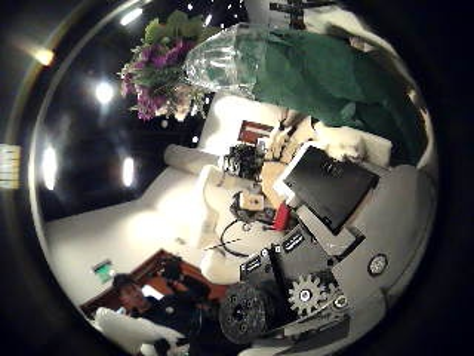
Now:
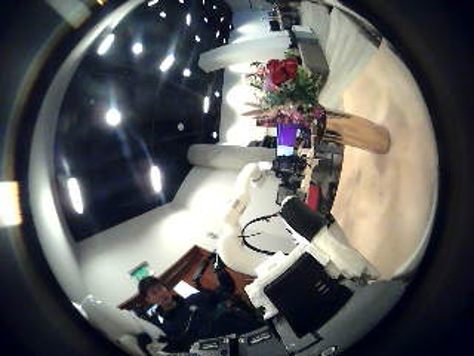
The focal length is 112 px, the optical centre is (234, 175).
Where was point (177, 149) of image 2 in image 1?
[154, 146]
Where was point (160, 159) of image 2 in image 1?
[136, 152]
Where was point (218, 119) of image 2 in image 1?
[201, 125]
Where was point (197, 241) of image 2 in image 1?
[164, 244]
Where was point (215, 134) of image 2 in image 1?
[196, 139]
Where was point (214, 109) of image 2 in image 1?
[199, 114]
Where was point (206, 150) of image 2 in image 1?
[184, 153]
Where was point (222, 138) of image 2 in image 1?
[202, 145]
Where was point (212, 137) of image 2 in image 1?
[192, 141]
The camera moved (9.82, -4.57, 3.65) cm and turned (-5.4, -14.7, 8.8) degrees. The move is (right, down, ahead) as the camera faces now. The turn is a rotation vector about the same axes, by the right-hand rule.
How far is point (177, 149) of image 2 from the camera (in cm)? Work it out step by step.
Match in image 1: (154, 146)
Lens distortion: too large to triangulate
Depth by eye: about 302.7 cm
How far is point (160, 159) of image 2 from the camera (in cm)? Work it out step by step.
Match in image 1: (136, 152)
Lens distortion: too large to triangulate
Depth by eye: about 258.6 cm
